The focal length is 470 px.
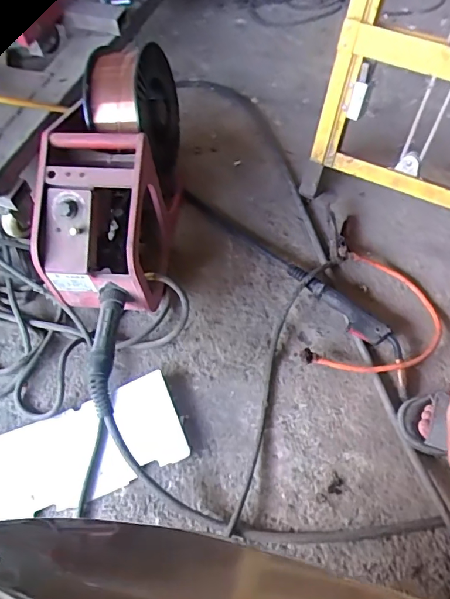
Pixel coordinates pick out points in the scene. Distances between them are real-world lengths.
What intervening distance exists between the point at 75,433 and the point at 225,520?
32.2cm

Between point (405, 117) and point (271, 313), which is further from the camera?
point (405, 117)

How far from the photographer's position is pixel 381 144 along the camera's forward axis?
1239 millimetres

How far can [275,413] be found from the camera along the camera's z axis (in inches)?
35.07

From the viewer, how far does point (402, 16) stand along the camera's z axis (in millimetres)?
1529

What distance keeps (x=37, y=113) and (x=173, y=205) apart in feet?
1.164

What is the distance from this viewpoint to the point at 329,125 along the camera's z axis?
3.207 feet

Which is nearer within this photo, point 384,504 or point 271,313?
point 384,504

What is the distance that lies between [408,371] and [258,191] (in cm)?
55.1

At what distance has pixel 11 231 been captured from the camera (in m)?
1.097

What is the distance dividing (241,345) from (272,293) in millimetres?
142

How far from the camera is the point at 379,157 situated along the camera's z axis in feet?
4.095

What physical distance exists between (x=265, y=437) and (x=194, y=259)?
42.5 centimetres

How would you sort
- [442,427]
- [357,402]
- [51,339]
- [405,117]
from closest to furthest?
[442,427] → [357,402] → [51,339] → [405,117]

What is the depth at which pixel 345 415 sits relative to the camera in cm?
87.8

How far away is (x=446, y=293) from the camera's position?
0.998 metres

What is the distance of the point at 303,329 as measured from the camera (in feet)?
3.196

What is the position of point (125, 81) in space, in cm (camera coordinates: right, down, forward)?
(-18.8, -41.4, 89.1)

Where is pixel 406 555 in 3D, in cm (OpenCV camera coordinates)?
(29.2, 41.1, 75.6)

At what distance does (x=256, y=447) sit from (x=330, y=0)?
153.2 centimetres

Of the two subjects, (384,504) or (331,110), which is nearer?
(384,504)

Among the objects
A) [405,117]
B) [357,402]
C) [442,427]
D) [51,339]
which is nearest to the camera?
[442,427]

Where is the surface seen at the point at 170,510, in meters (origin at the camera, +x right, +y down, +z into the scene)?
(-0.092, 0.360, 0.803)
